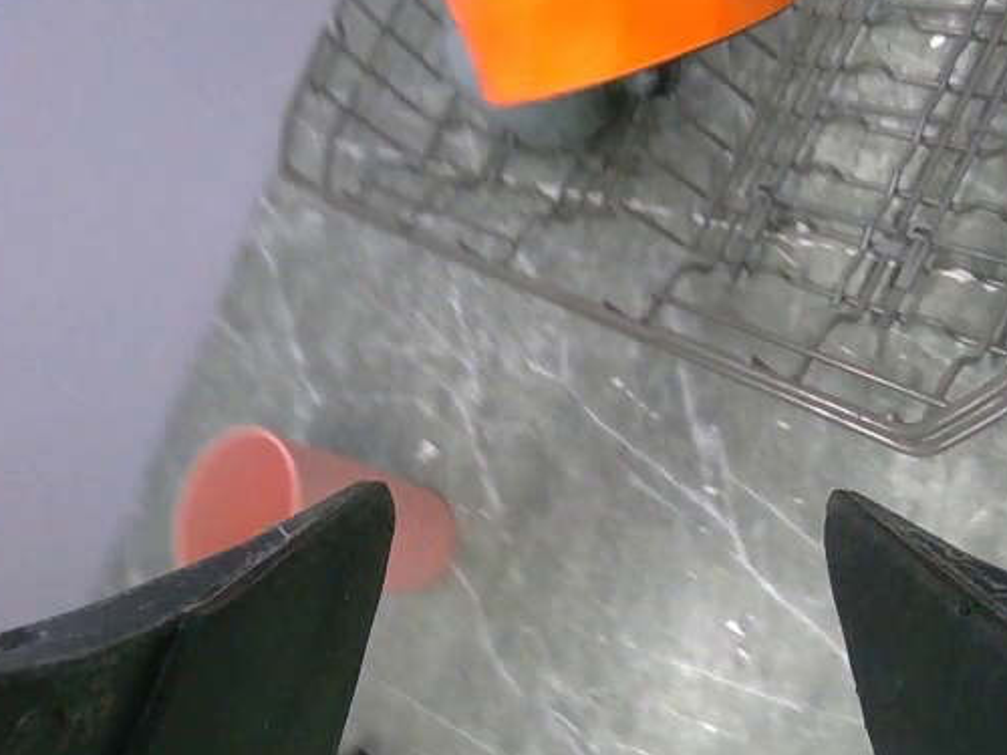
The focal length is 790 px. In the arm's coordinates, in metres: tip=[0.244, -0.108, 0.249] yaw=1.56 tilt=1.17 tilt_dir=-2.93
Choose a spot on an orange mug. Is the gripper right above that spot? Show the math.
Orange mug: at (617, 7)
Where the gripper would land: (871, 572)
Error right in the picture: about 0.001 m
Error up in the picture: about 0.111 m
Picture right, in the arm's axes = (cos(yaw), sin(yaw)) = (cos(1.56), sin(1.56)) = (0.011, 1.000)
Picture up, in the arm's axes = (-sin(yaw), cos(yaw)) = (-1.000, 0.011)
Move = error right * picture right + error up * picture up = 0.001 * (0.011, 1.000) + 0.111 * (-1.000, 0.011) = (-0.111, 0.002) m
Target = tip + move = (0.244, -0.108) + (-0.111, 0.002) = (0.133, -0.106) m
Length of the move = sqrt((-0.111)^2 + 0.002^2) = 0.111 m
Lined up (within 0.02 m)? 0.111 >= 0.02, so no
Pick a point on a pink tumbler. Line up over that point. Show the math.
Pink tumbler: at (256, 508)
Where the gripper would land: (871, 572)
Error right in the picture: about -0.299 m
Error up in the picture: about 0.035 m
Picture right, in the arm's axes = (cos(yaw), sin(yaw)) = (cos(1.56), sin(1.56)) = (0.011, 1.000)
Picture up, in the arm's axes = (-sin(yaw), cos(yaw)) = (-1.000, 0.011)
Move = error right * picture right + error up * picture up = -0.299 * (0.011, 1.000) + 0.035 * (-1.000, 0.011) = (-0.038, -0.299) m
Target = tip + move = (0.244, -0.108) + (-0.038, -0.299) = (0.206, -0.407) m
Length of the move = sqrt((-0.038)^2 + (-0.299)^2) = 0.301 m
Lined up already (within 0.02 m)? 0.301 >= 0.02, so no
